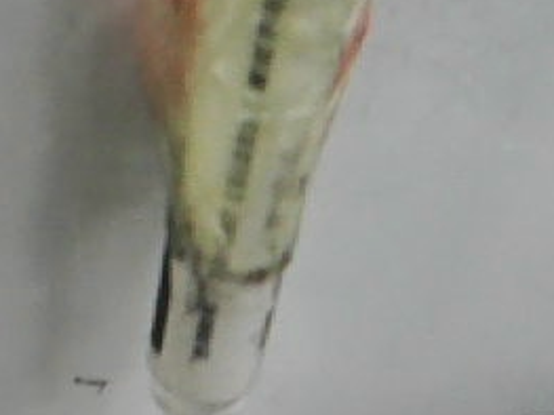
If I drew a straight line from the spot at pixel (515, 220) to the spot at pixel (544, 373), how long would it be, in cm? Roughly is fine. My estimate is 5cm.
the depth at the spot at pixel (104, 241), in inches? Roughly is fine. Around 6in.
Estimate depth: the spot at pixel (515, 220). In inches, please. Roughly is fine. It's roughly 7in from the lens.
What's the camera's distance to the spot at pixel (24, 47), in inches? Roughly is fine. Depth: 5in.
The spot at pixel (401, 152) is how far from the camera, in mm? Maybe 159mm.
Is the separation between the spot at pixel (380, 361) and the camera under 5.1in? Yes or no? No.
